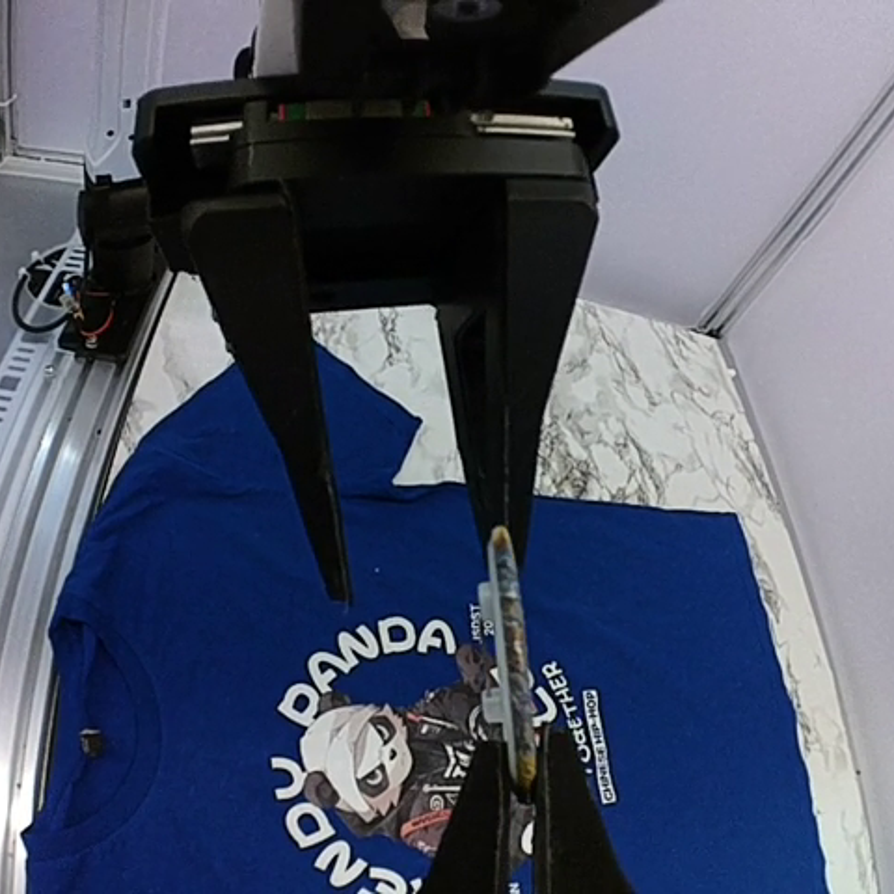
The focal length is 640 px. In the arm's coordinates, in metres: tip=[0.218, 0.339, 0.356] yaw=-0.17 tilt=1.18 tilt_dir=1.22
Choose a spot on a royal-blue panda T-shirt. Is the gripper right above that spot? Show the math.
Royal-blue panda T-shirt: at (265, 736)
Where the gripper would land: (285, 842)
Gap right in the image ≈ -0.020 m
Gap up in the image ≈ 0.070 m
Image right, in the arm's axes = (cos(yaw), sin(yaw)) = (cos(-0.17), sin(-0.17)) = (0.986, -0.169)
Image up, in the arm's axes = (-sin(yaw), cos(yaw)) = (0.169, 0.986)
Move = gap right · image right + gap up · image up = -0.020 · (0.986, -0.169) + 0.070 · (0.169, 0.986) = (-0.008, 0.072) m
New position = tip + move = (0.218, 0.339) + (-0.008, 0.072) = (0.210, 0.411) m
Length of the move = √((-0.008)² + 0.072²) = 0.072 m
Lined up (within 0.02 m)? 0.072 ≥ 0.02, so no
